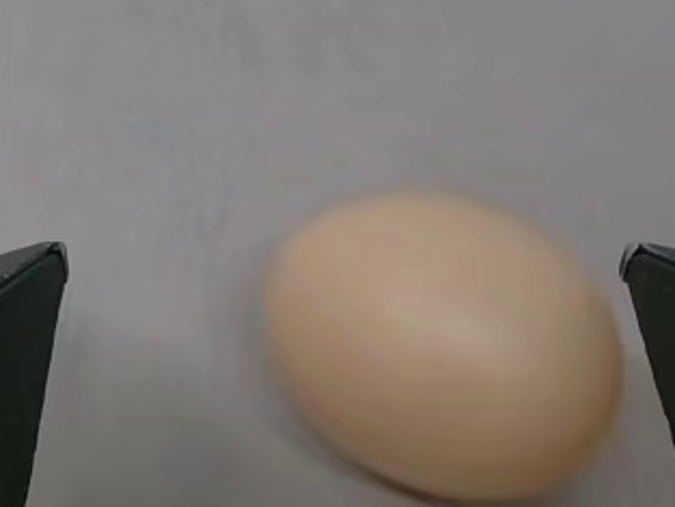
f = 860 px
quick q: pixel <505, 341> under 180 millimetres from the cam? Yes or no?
Yes

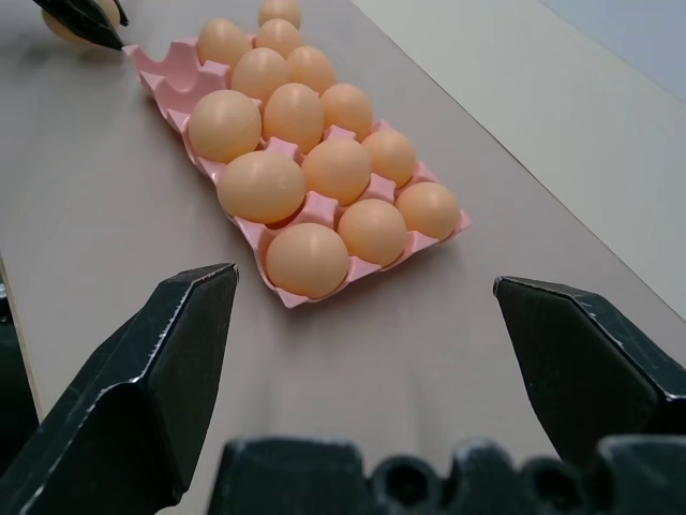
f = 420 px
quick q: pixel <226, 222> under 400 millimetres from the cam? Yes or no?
Yes

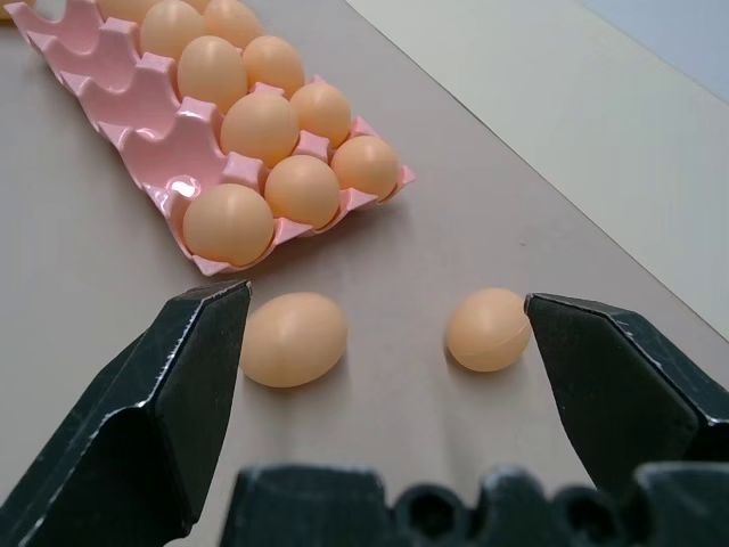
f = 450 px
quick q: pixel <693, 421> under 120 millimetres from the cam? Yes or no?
Yes

